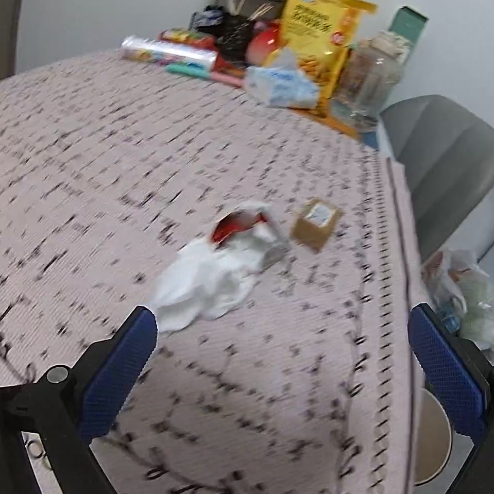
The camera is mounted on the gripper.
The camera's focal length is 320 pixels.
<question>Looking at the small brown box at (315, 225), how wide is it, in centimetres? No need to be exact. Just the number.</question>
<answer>3</answer>
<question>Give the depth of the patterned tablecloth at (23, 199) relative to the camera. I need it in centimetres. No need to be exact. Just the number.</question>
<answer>21</answer>
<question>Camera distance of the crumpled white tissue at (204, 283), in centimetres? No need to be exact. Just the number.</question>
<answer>19</answer>
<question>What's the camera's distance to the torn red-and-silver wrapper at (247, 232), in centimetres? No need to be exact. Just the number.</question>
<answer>24</answer>
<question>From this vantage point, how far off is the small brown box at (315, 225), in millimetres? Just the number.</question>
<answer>284</answer>
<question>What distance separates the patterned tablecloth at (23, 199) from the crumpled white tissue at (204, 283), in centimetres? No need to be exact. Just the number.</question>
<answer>18</answer>
